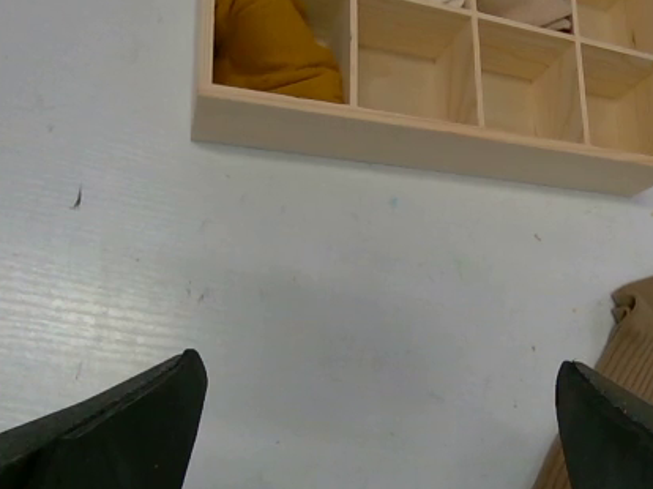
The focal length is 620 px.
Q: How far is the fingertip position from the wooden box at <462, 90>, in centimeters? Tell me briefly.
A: Distance from the fingertips to the wooden box: 27.1 centimetres.
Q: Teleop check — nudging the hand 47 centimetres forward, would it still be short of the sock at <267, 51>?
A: nope
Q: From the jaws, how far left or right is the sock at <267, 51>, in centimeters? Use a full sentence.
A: Centering the tool tip on the sock at <267, 51> calls for a sideways translation of 6.7 centimetres left.
